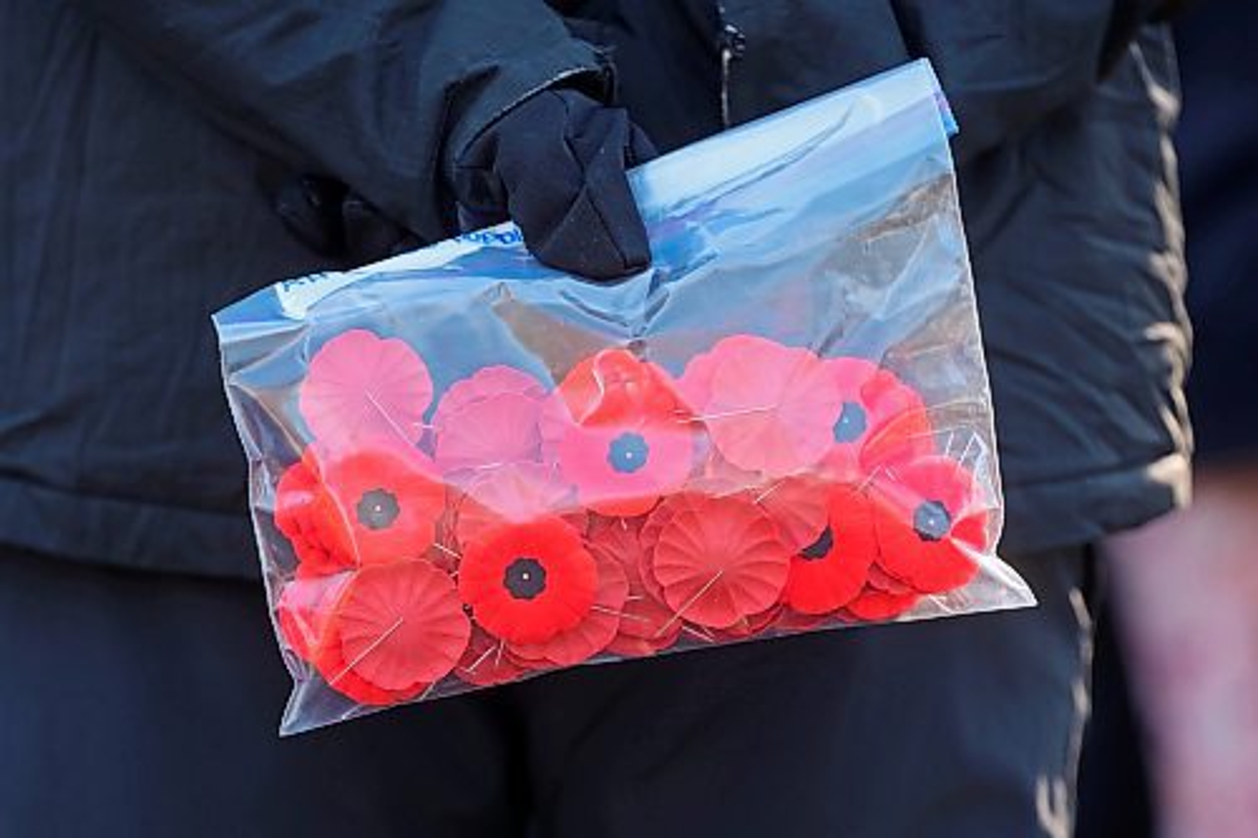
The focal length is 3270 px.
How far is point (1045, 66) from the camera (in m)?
1.237
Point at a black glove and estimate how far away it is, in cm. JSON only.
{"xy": [559, 182], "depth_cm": 113.7}
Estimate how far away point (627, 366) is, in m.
1.124
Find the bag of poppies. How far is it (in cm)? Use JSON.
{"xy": [632, 426], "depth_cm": 111.5}
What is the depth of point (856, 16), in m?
1.215
